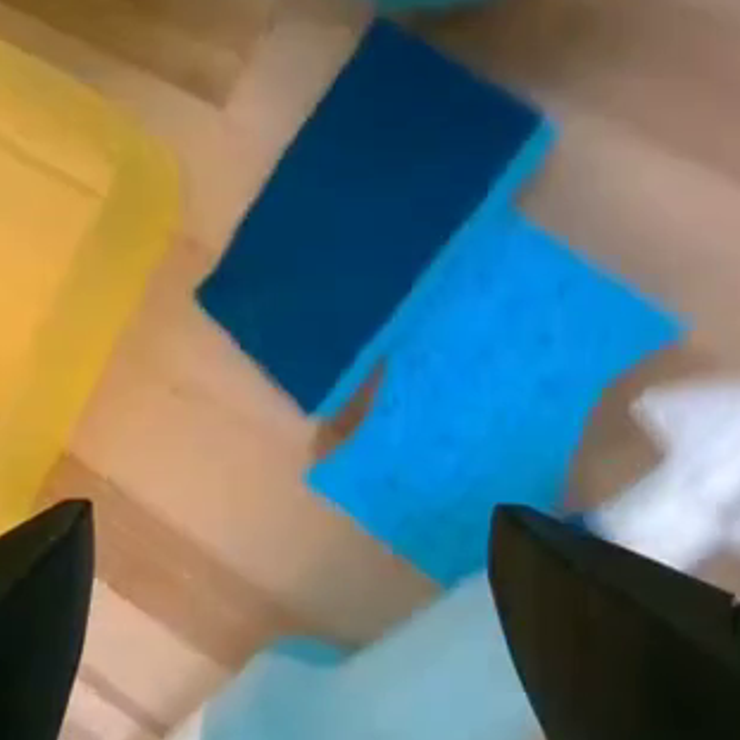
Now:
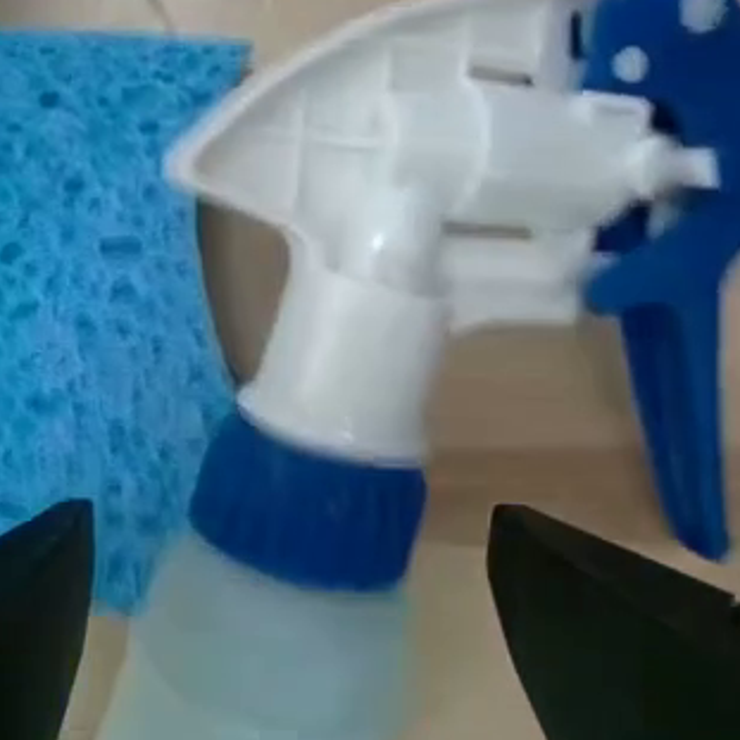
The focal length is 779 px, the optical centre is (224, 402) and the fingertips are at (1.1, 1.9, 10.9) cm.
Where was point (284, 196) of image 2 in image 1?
[688, 438]
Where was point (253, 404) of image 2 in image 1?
[608, 519]
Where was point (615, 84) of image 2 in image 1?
out of view
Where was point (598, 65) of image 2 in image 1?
out of view
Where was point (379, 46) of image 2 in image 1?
out of view
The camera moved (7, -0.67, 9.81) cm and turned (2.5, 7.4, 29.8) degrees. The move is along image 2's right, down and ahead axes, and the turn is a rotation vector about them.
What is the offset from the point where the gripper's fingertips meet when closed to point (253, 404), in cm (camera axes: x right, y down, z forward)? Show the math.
In image 1: (608, 519)
Lens distortion: small
With the camera's turn undone = (608, 519) rotated by (-2.5, -7.4, -29.8) degrees = (509, 374)
Parallax in x = 509 - 253 = 256 px
Pixels from centre = 509 - 224 = 285 px
Depth = (focal length · move right - pixels from centre · move ahead) / parallax = (779 · 7 - 285 · 9.81) / 256 = (5453 - 2795.85) / 256 = 2657.15 / 256 = 10.4 cm
Right of the camera = (x - centre x) · depth / focal length = (253 - 224) · 10.4 / 779 = 0.4 cm
Down from the camera = (y - centre y) · depth / focal length = (404 - 402) · 10.4 / 779 = 0.0 cm
From the fingertips = (right, down, depth) - fingertips = (0.4, 0.0, 10.4) - (1.1, 1.9, 10.9) = (-0.7, -1.9, -0.5) cm
Would the fingertips close on that exact spot? no
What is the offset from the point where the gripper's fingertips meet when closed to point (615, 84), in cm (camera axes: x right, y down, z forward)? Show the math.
In image 1: out of view, so can't triangulate
Depth ≈ 11.0 cm
Right of the camera = (x - centre x) · depth / focal length = (615 - 224) · 11.0 / 779 = 5.5 cm
Down from the camera = (y - centre y) · depth / focal length = (84 - 402) · 11.0 / 779 = -4.5 cm
From the fingertips = (right, down, depth) - fingertips = (5.5, -4.5, 11.0) - (1.1, 1.9, 10.9) = (4.4, -6.4, 0.1) cm
Would the fingertips close on that exact spot? no
